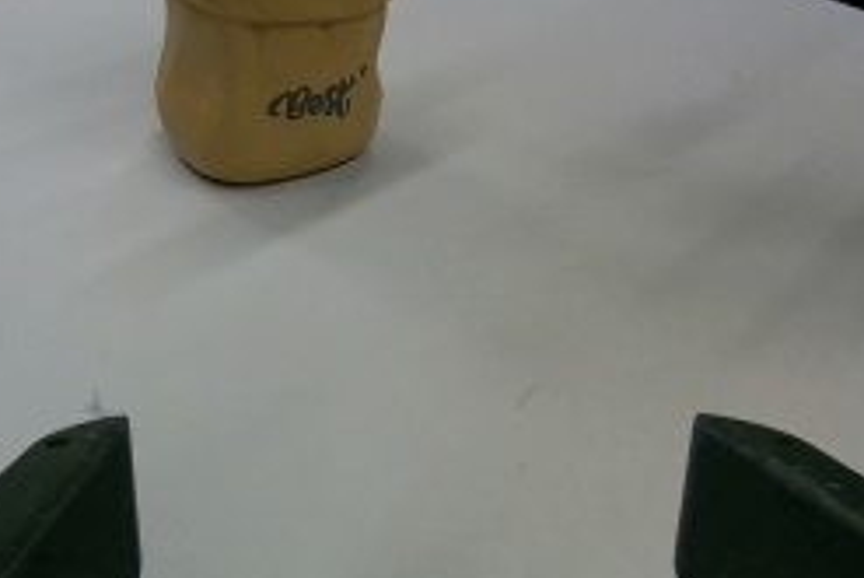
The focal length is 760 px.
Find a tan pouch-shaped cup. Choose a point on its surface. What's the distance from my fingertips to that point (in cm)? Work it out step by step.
Where the fingertips would meet: at (418, 450), depth ≈ 11.2 cm
Tan pouch-shaped cup: at (271, 78), depth ≈ 24.5 cm
Forward = object depth - fingertip depth = 24.5 - 11.2 = 13.3 cm
Right of the fingertips ≈ -3.5 cm
Down from the fingertips ≈ -11.3 cm
Distance = √(forward² + right² + down²) = √(13.3² + (-3.5)² + (-11.3)²) = 17.8 cm
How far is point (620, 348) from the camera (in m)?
0.239
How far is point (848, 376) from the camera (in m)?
0.239
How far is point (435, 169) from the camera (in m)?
0.299
